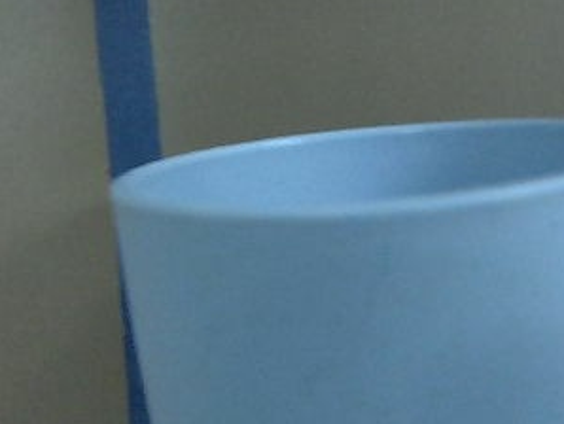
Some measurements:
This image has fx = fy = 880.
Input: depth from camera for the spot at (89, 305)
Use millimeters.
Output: 179 millimetres.
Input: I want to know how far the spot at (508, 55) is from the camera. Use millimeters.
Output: 181 millimetres.
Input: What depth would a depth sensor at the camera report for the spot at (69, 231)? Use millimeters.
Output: 178 millimetres.
